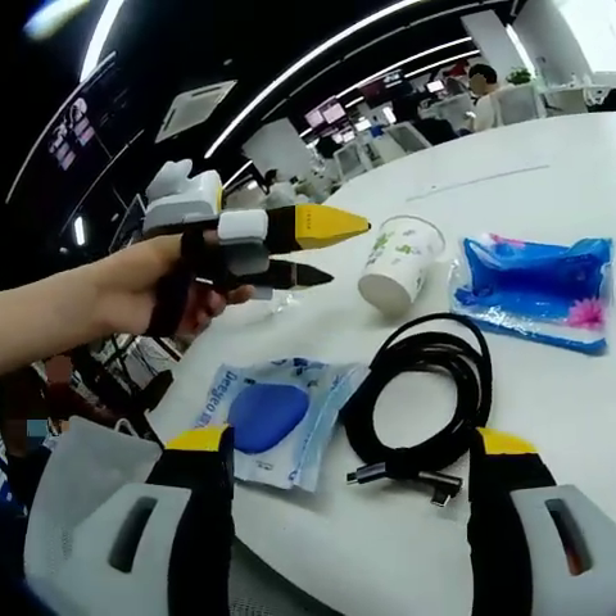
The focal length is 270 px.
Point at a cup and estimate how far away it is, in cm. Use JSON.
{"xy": [395, 265], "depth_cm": 22.7}
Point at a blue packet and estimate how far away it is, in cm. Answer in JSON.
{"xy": [266, 419], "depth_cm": 21.6}
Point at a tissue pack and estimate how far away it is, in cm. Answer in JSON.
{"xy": [534, 289], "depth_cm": 16.9}
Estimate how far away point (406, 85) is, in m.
2.33
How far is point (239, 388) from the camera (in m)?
0.29
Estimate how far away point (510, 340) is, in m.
0.17
